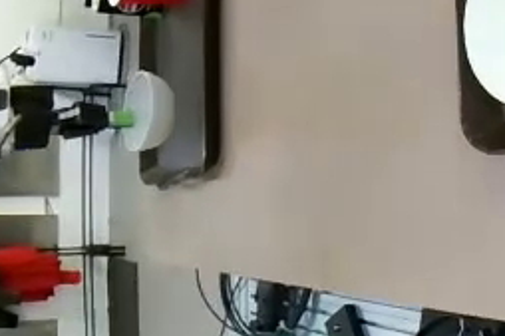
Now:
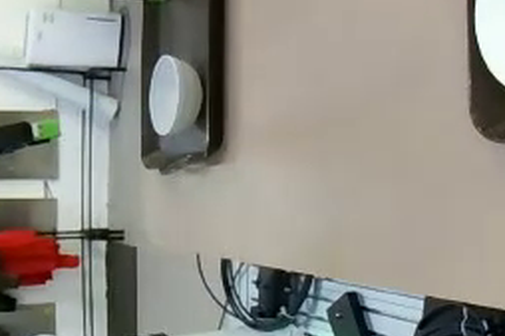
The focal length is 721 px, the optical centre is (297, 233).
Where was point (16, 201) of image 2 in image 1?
[18, 218]
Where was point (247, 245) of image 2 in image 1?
[244, 258]
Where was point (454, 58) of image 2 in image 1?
[444, 70]
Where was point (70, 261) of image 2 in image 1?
[72, 277]
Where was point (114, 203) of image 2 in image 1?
[115, 219]
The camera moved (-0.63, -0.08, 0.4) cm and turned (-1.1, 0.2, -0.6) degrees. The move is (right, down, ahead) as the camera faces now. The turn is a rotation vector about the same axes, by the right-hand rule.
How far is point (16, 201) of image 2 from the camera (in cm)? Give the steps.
In image 1: (18, 218)
Lens distortion: too large to triangulate
Estimated depth ≈ 411.5 cm
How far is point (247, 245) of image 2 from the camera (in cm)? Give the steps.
In image 1: (244, 258)
Lens distortion: small
With the camera's turn undone = (244, 258) rotated by (1.1, -0.2, 0.6) degrees = (241, 244)
Shift in x = 241 − 247 = -6 px, too small to triangulate
Estimated depth ≈ 90.3 cm
